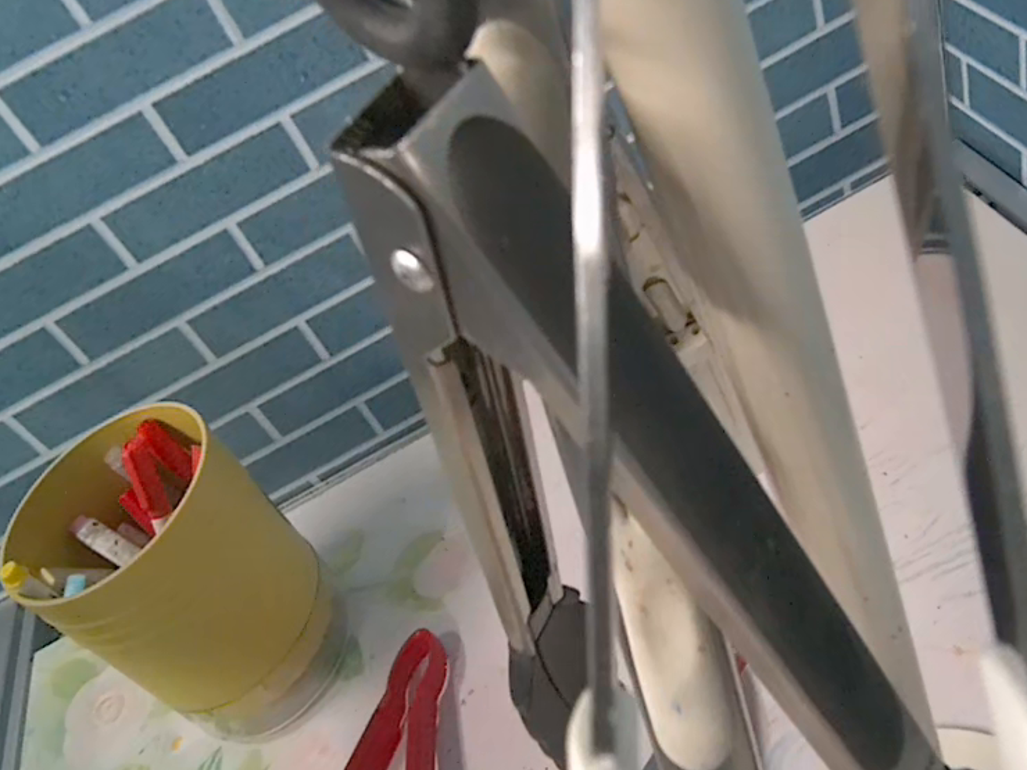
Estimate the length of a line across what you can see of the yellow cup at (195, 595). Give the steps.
Physical size ≈ 18.7 cm
Edges: (57, 458), (306, 706)
Apparent size = √((306 - 57)² + (706 - 458)²) = 351 px
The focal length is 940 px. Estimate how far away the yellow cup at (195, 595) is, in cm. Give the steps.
Distance from the camera = focal length × physical size / apparent size = 940 × 18.7 / 351 = 50.1 cm
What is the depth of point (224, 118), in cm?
55.3
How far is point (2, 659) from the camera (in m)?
0.653
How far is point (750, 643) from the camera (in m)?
0.137
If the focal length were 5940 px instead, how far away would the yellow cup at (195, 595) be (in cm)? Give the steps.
Distance from the camera = focal length × physical size / apparent size = 5940 × 18.7 / 351 = 316.5 cm
